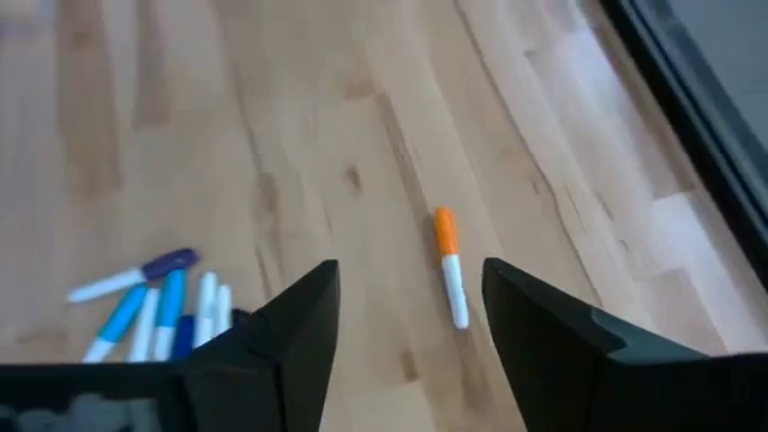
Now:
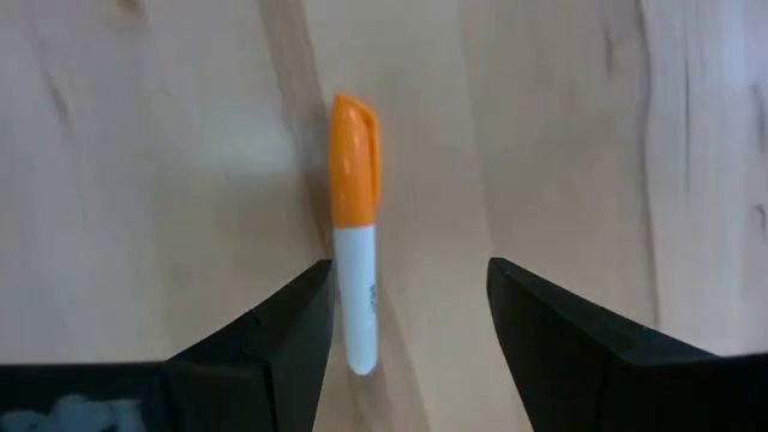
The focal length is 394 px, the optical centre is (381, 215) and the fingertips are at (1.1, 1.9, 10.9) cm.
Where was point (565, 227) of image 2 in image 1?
[542, 254]
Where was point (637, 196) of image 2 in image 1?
[567, 239]
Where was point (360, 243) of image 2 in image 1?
[452, 261]
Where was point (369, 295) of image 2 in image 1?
[460, 286]
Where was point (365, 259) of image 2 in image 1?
[456, 269]
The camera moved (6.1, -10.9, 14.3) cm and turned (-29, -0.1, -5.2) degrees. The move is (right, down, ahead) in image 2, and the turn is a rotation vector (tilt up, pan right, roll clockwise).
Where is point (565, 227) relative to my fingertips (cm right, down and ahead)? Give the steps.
Match in image 1: (542, 254)
Lens distortion: small
Corrected for the turn = (542, 254) rotated by (29, 0.1, 5.2) degrees = (560, 62)
Disparity in y = 62 - 227 = -165 px
Pixels from centre = 62 - 215 = -153 px
Depth = (focal length * move down - pixels from centre * move ahead) / disparity = (394 * (-10.9) - (-153) * 14.3) / (-165) = (-4294.6 - (-2187.9)) / (-165) = -2106.7 / (-165) = 12.8 cm
Right of the camera = (x - centre x) * depth / focal length = (565 - 381) * 12.8 / 394 = 6.0 cm
Down from the camera = (y - centre y) * depth / focal length = (227 - 215) * 12.8 / 394 = 0.4 cm
Offset = (right, down, depth) - fingertips = (6.0, 0.4, 12.8) - (1.1, 1.9, 10.9) = (4.9, -1.5, 1.9) cm
Is that point where the fingertips would close? no
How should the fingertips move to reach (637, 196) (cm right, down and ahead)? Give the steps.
Match in image 1: (567, 239)
Lens distortion: small
Corrected for the turn = (567, 239) rotated by (29, 0.1, 5.2) degrees = (592, 47)
Disparity in y = 47 - 196 = -149 px
Pixels from centre = 47 - 215 = -168 px
Depth = (focal length * move down - pixels from centre * move ahead) / disparity = (394 * (-10.9) - (-168) * 14.3) / (-149) = (-4294.6 - (-2402.4)) / (-149) = -1892.2 / (-149) = 12.7 cm
Right of the camera = (x - centre x) * depth / focal length = (637 - 381) * 12.7 / 394 = 8.3 cm
Down from the camera = (y - centre y) * depth / focal length = (196 - 215) * 12.7 / 394 = -0.6 cm
Offset = (right, down, depth) - fingertips = (8.3, -0.6, 12.7) - (1.1, 1.9, 10.9) = (7.2, -2.5, 1.8) cm
Is that point where the fingertips would close? no
